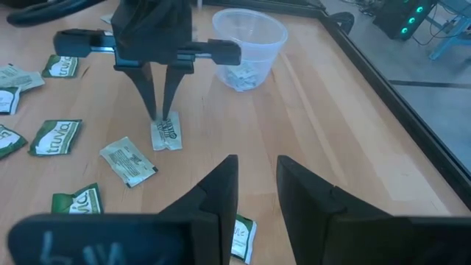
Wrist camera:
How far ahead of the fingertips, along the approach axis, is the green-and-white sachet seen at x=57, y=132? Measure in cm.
Around 14.7 cm forward.
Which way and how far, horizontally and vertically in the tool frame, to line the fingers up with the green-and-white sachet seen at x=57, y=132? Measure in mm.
Move 205 mm to the left and 37 mm down.
